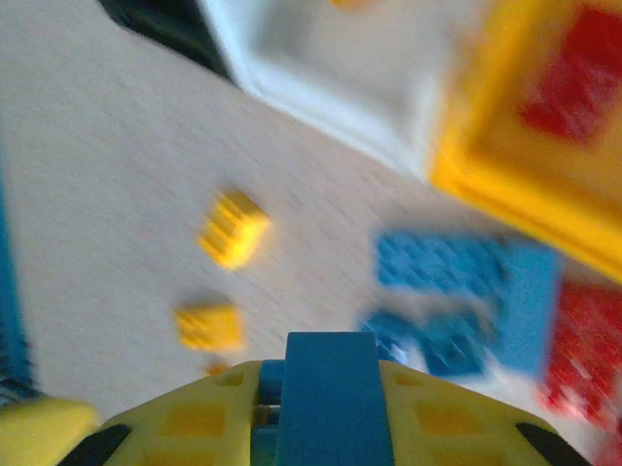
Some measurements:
camera-nearest of the spot at <333, 196> and the blue lego brick located at <329, 377> - The blue lego brick located at <329, 377>.
Euclidean distance the spot at <595, 255> to the blue lego brick located at <329, 377> - 5.5 inches.
camera depth of the spot at <413, 98> - 8.3 inches.
